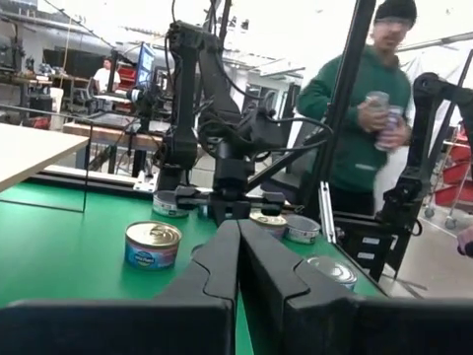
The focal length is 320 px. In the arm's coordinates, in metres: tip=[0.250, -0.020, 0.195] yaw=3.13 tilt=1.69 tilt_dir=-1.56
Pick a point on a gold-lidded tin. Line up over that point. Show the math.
Gold-lidded tin: at (153, 237)
Spot straight below the gripper: below the picture
Gap right in the picture ≈ -0.076 m
Gap up in the picture ≈ 0.350 m
Picture right, in the arm's axes = (cos(yaw), sin(yaw)) = (cos(3.13), sin(3.13)) = (-1.000, 0.012)
Picture up, in the arm's axes = (-sin(yaw), cos(yaw)) = (-0.012, -1.000)
Move = gap right × picture right + gap up × picture up = -0.076 × (-1.000, 0.012) + 0.350 × (-0.012, -1.000) = (0.072, -0.351) m
Goal = tip + move = (0.250, -0.020) + (0.072, -0.351) = (0.322, -0.371) m
Length of the move = √(0.072² + (-0.351)²) = 0.358 m
Lined up before the move (within 0.02 m)? 0.358 ≥ 0.02, so no
